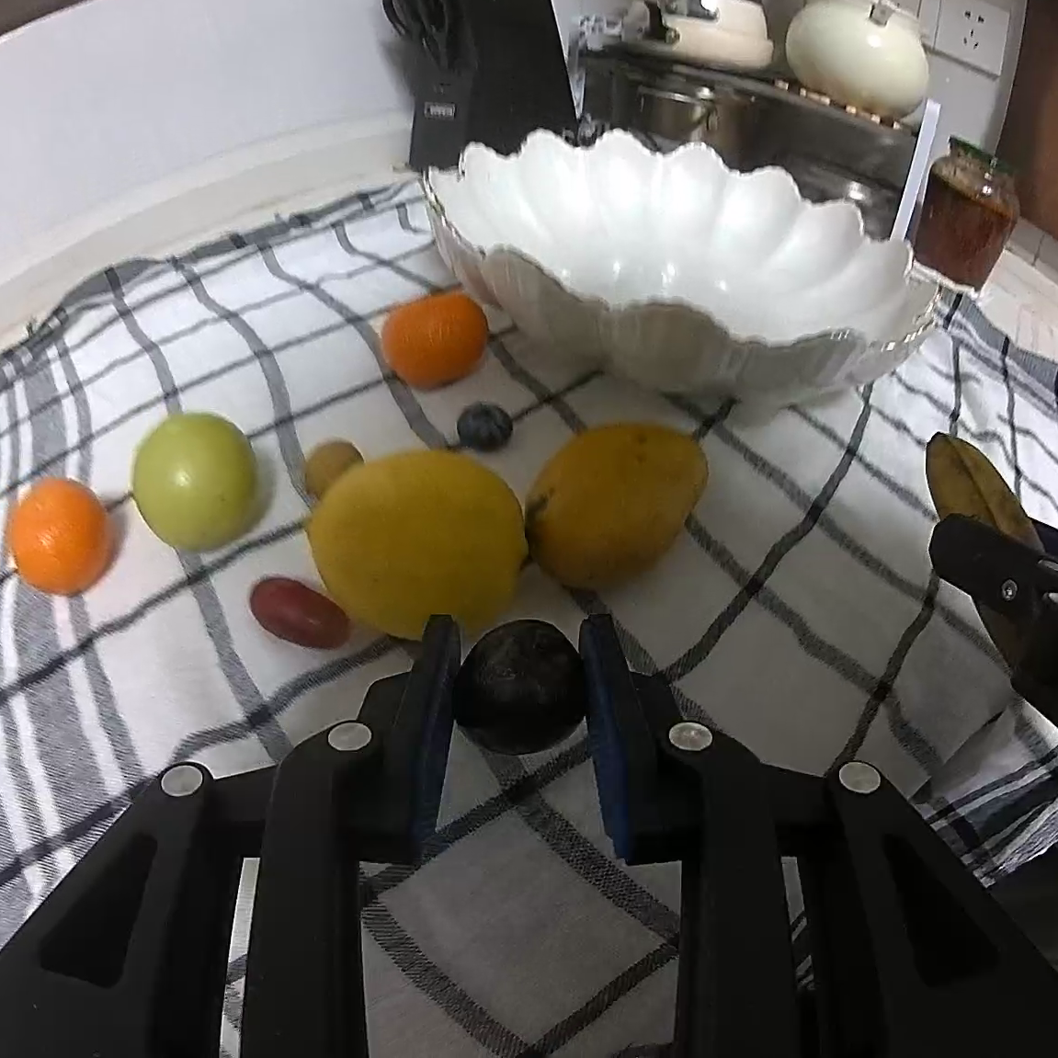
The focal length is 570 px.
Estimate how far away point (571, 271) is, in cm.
32.9
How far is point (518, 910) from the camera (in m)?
0.115
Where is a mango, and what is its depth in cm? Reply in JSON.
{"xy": [618, 503], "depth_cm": 16.5}
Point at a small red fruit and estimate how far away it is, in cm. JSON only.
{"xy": [298, 613], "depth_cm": 15.8}
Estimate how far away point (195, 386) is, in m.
0.255
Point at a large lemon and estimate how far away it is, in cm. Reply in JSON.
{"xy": [417, 542], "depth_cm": 14.0}
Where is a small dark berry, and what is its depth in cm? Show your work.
Location: (484, 425)
Endpoints: (455, 425), (513, 430)
Size in pixels = √((513 − 455)² + (430 − 425)²) = 58 px
Actual size ≈ 2.3 cm
Distance from the camera = focal length × actual size ÷ size in pixels = 570 × 2.3 ÷ 58 = 22.6 cm
